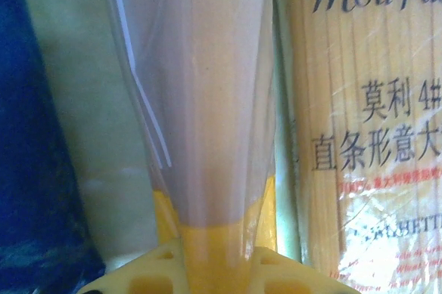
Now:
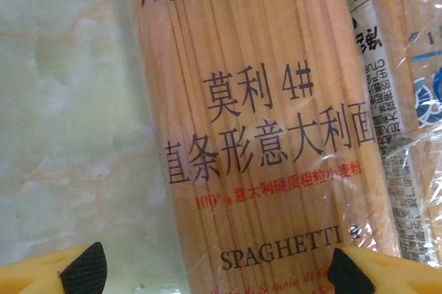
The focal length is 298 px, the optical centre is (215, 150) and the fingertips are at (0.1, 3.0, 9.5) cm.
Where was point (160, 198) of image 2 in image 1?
[279, 178]
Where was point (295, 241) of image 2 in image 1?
[413, 223]
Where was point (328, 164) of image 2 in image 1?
out of view
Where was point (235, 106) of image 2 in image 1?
[382, 111]
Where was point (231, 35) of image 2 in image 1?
[387, 50]
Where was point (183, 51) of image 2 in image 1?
[348, 58]
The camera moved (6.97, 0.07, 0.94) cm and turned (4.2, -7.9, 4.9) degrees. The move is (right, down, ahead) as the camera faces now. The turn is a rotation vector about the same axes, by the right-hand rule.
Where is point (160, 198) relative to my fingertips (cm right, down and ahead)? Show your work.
Match in image 1: (279, 178)
Lens distortion: small
Corrected for the turn = (279, 178) rotated by (-4.2, 7.9, -4.9) degrees = (328, 194)
Parallax in x = 328 - 160 = 168 px
Pixels from centre = 328 - 215 = 113 px
Depth = (focal length * move right - pixels from centre * move ahead) / parallax = (298 * 6.97 - 113 * 0.94) / 168 = (2077.06 - 106.22) / 168 = 1970.84 / 168 = 11.7 cm
Right of the camera = (x - centre x) * depth / focal length = (160 - 215) * 11.7 / 298 = -2.2 cm
Down from the camera = (y - centre y) * depth / focal length = (198 - 150) * 11.7 / 298 = 1.9 cm
Offset = (right, down, depth) - fingertips = (-2.2, 1.9, 11.7) - (0.1, 3.0, 9.5) = (-2.3, -1.1, 2.2) cm
Would closing now pinch that exact spot? no
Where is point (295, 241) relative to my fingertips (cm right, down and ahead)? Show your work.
Match in image 1: (413, 223)
Lens distortion: small
Corrected for the turn = (413, 223) rotated by (-4.2, 7.9, -4.9) degrees = (491, 235)
Parallax in x = 491 - 295 = 196 px
Pixels from centre = 491 - 215 = 276 px
Depth = (focal length * move right - pixels from centre * move ahead) / parallax = (298 * 6.97 - 276 * 0.94) / 196 = (2077.06 - 259.44) / 196 = 1817.62 / 196 = 9.3 cm
Right of the camera = (x - centre x) * depth / focal length = (295 - 215) * 9.3 / 298 = 2.5 cm
Down from the camera = (y - centre y) * depth / focal length = (241 - 150) * 9.3 / 298 = 2.8 cm
Offset = (right, down, depth) - fingertips = (2.5, 2.8, 9.3) - (0.1, 3.0, 9.5) = (2.4, -0.2, -0.2) cm
Would closing now pinch that exact spot? maybe
